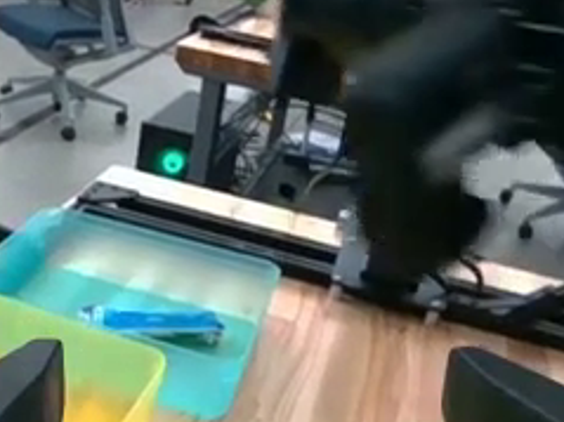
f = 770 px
Query: how far apart the spot at pixel (501, 288) and the spot at pixel (154, 208)
Report lengths in cm.
Result: Just about 42.2 cm.
Query: How far back is the spot at pixel (154, 208) relative to the spot at pixel (463, 74), as seen by the camera in cm?
Result: Just about 75.5 cm.
Query: need distance the spot at pixel (463, 74) to the spot at pixel (208, 170)
Report lengths in cm.
Result: Close to 194.2 cm.
Query: Of the two, the spot at pixel (208, 170) and the spot at pixel (225, 241), which one is farther back?
Result: The spot at pixel (208, 170) sits farther back.
Query: How far back from the lens is the spot at pixel (501, 288) in cm?
Result: Maybe 90.8 cm.
Query: Estimate the distance from the camera to the spot at pixel (525, 357). Report lengths in cm.
Result: That's 81.8 cm.
Query: What's the distance to the spot at pixel (449, 286) from the camera position in cm?
Result: 87.3 cm.
Query: Not the pixel distance, the real one: how far is the spot at pixel (525, 357) from the spot at pixel (449, 286) in cm?
Result: roughly 11.0 cm
